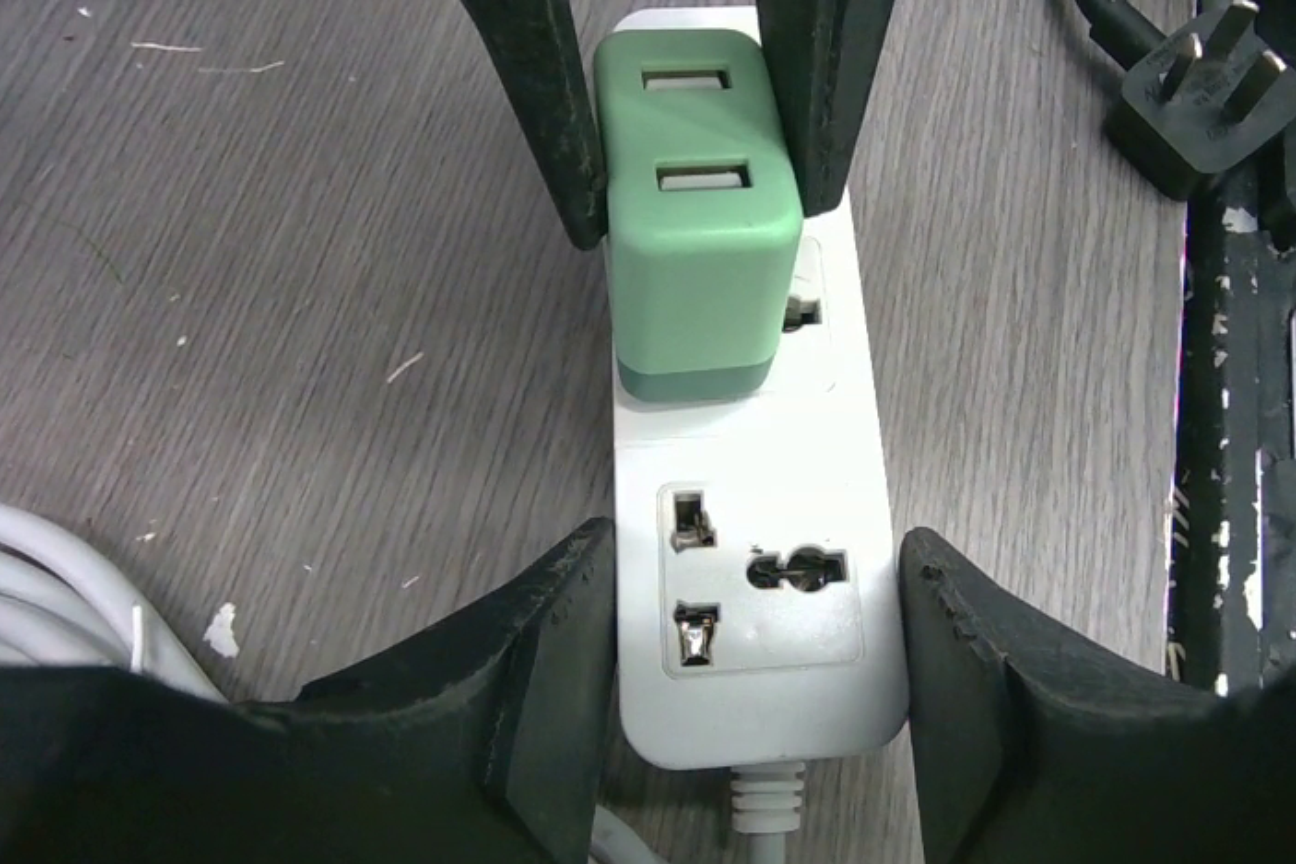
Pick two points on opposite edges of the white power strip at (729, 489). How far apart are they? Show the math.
Real size ~ 4.7 cm
Opposite edges: (617, 501), (883, 474)
Size in the image = sqrt((883 - 617)**2 + (501 - 474)**2) = 267 px
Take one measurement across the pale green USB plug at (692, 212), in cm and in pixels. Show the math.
Real size ~ 2.5 cm
Opposite edges: (609, 219), (801, 205)
Size in the image = sqrt((801 - 609)**2 + (219 - 205)**2) = 193 px
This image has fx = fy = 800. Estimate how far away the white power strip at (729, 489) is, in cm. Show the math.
Distance = focal length * real size / size in the image = 800 * 4.7 / 267 = 14.1 cm
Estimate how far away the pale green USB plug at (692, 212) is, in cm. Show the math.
Distance = focal length * real size / size in the image = 800 * 2.5 / 193 = 10.4 cm
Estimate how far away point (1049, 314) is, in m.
0.191
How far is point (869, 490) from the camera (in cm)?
14.1
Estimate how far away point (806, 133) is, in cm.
10.5
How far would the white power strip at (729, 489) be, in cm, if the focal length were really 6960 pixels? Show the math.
Distance = focal length * real size / size in the image = 6960 * 4.7 / 267 = 122.5 cm
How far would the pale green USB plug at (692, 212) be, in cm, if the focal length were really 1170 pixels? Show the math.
Distance = focal length * real size / size in the image = 1170 * 2.5 / 193 = 15.2 cm
